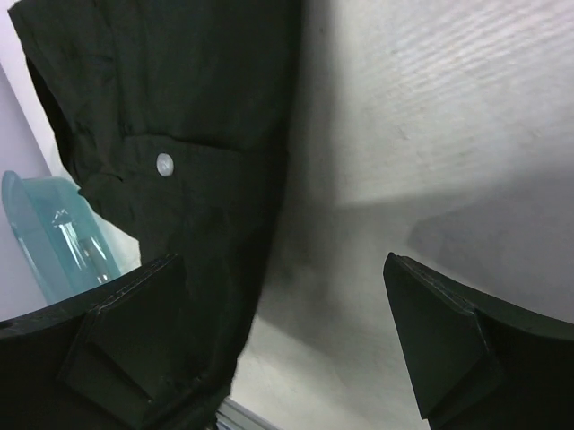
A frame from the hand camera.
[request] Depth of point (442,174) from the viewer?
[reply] 5.2 inches
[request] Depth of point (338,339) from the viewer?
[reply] 8.5 inches
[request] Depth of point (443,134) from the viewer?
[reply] 5.0 inches
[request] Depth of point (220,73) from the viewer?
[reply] 6.2 inches
